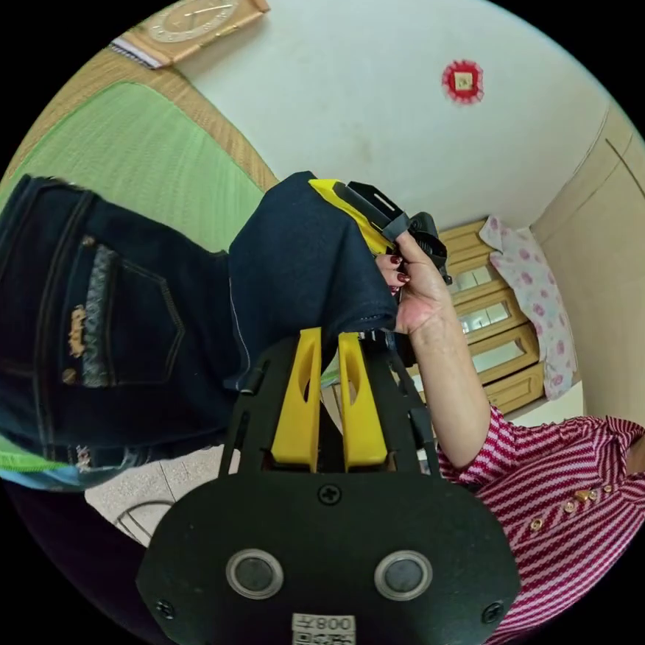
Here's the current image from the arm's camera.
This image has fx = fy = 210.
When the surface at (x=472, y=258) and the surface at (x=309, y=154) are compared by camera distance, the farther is the surface at (x=472, y=258).
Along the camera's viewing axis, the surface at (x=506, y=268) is 1.274m out.
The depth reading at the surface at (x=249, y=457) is 0.058m.
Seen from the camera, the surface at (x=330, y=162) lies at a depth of 0.833m.
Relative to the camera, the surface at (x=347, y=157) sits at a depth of 0.821m.
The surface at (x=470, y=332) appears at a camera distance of 1.405m.
